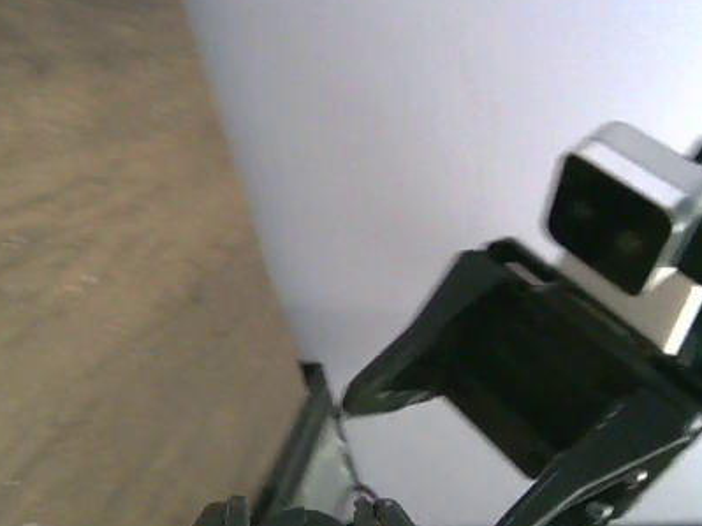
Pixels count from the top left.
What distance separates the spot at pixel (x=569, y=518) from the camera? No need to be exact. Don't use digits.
Twenty-three centimetres.
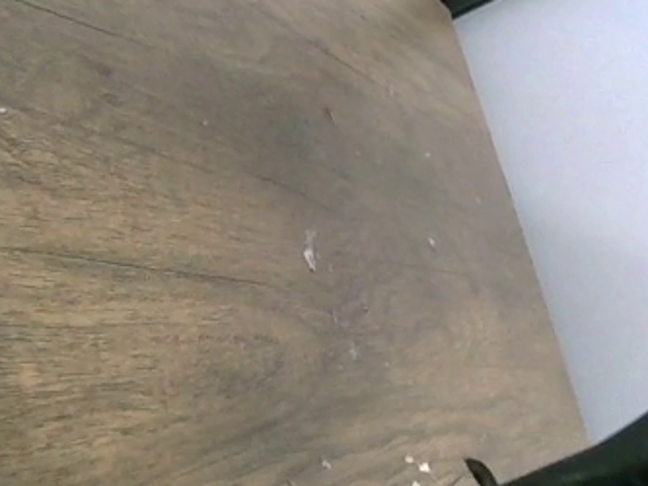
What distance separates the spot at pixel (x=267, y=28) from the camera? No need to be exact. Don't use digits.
Thirty-five centimetres.
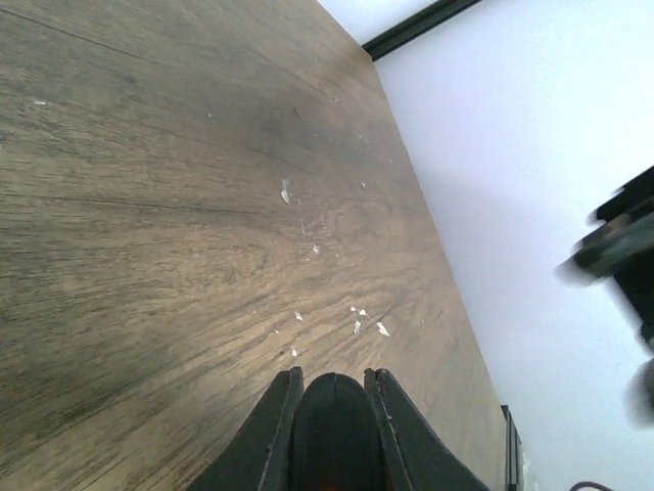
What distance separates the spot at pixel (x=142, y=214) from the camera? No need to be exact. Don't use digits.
Sixteen centimetres.
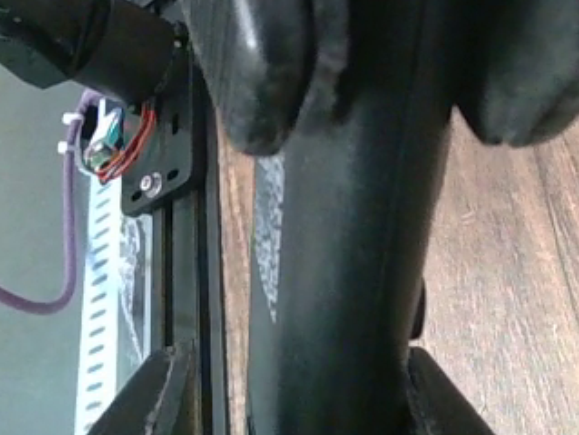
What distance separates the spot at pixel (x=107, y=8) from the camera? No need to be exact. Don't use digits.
Forty-two centimetres.
